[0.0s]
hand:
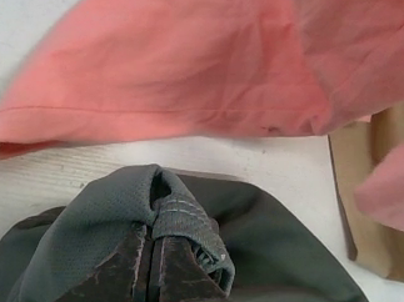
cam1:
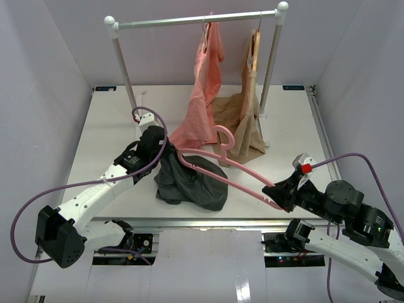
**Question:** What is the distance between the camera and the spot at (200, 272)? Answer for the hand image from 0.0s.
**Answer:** About 10 centimeters.

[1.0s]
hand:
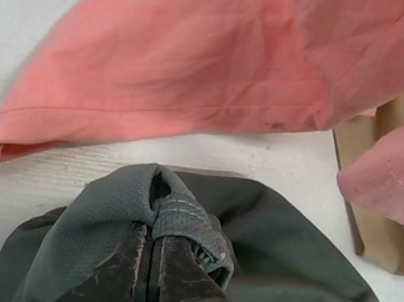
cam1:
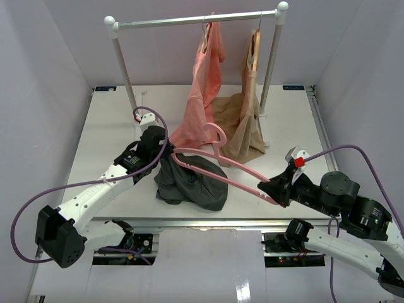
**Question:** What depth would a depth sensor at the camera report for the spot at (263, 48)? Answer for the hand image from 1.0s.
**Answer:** About 33 centimeters.

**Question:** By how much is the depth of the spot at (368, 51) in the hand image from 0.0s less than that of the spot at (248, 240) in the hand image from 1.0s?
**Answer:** 8 centimeters.

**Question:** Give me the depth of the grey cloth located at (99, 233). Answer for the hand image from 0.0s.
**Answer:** About 15 centimeters.

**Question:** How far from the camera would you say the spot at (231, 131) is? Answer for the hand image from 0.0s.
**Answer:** About 34 centimeters.

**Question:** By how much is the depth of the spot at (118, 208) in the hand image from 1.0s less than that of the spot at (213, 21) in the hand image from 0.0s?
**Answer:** 19 centimeters.

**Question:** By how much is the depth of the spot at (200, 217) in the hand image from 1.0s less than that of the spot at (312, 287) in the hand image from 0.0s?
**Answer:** 19 centimeters.

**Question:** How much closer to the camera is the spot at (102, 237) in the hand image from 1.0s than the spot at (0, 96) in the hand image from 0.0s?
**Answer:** 15 centimeters.

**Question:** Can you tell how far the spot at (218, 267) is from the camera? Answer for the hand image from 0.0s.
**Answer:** About 14 centimeters.

